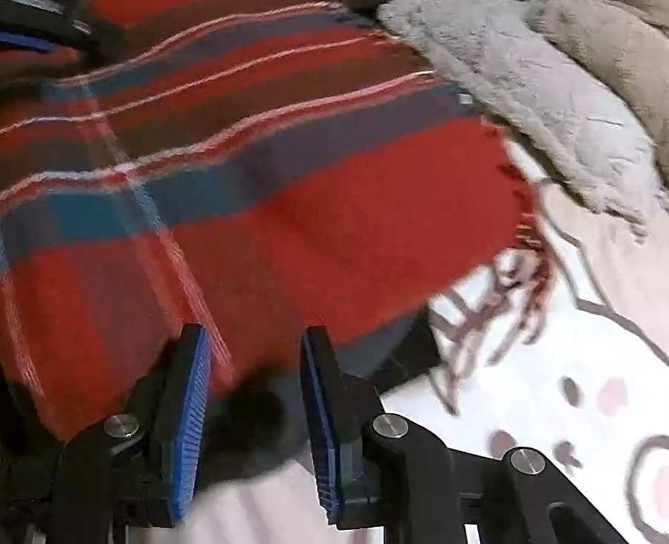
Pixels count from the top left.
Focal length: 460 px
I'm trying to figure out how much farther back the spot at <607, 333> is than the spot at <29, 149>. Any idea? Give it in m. 0.205
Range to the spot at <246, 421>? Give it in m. 0.138
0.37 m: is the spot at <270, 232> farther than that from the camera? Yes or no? No.
